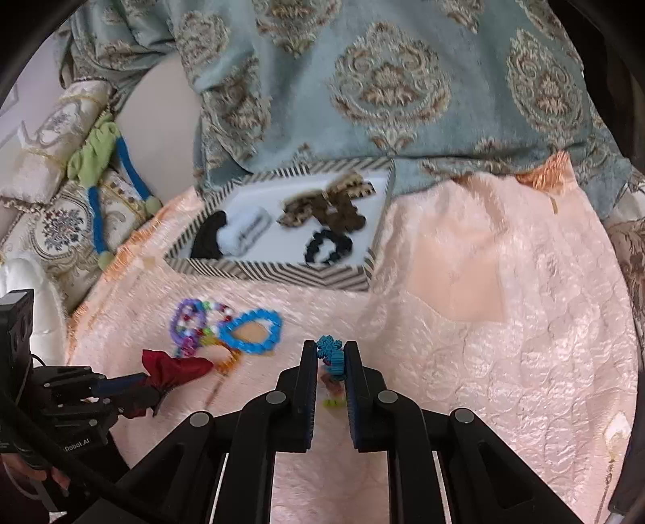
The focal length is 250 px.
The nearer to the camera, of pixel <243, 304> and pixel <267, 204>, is pixel <243, 304>.
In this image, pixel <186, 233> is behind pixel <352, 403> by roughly 12in.
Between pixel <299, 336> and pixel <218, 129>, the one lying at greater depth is pixel <218, 129>.
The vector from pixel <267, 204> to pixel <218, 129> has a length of 9in.
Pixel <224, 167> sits 19in from the camera.
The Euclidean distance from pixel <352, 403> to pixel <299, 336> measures 6in.
